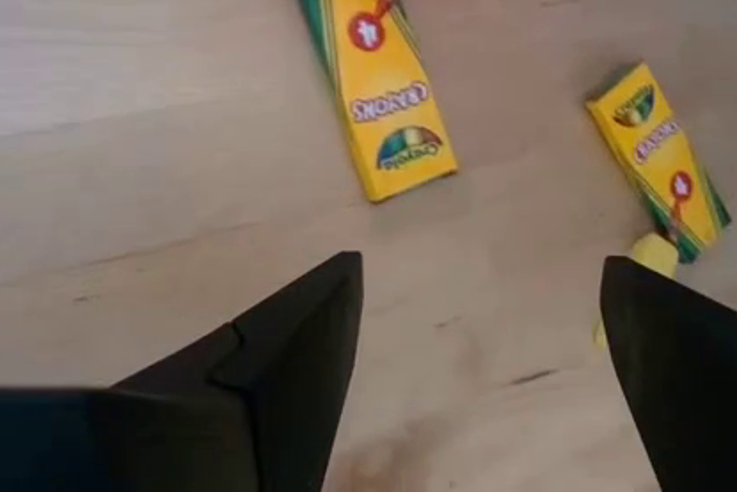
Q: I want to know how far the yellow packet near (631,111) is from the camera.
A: 10.8 inches
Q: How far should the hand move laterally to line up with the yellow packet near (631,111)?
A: Right 3.4 inches
